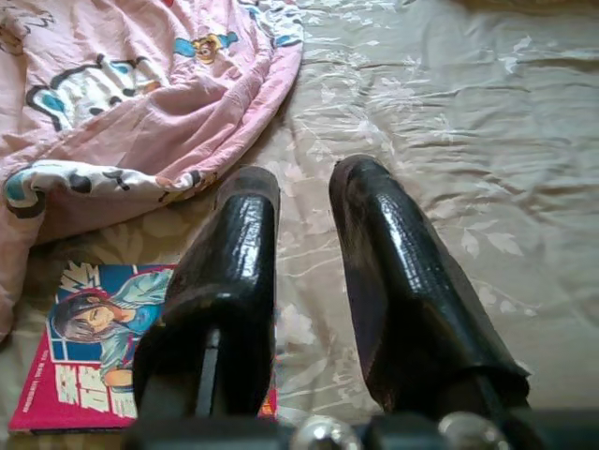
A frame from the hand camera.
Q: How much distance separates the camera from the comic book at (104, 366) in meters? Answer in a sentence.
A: The camera is 0.319 m from the comic book at (104, 366).
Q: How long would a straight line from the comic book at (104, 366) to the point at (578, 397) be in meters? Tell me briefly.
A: Around 0.423 m, point to point.
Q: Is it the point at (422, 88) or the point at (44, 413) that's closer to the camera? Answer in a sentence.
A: The point at (44, 413) is closer to the camera.
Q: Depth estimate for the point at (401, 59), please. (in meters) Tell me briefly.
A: Looks like 0.673 m.
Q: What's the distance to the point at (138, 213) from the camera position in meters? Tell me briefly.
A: Looks like 0.409 m.
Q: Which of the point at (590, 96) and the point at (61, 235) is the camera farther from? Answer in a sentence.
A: I think the point at (590, 96).
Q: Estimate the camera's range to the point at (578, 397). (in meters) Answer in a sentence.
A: It's about 0.342 m away.
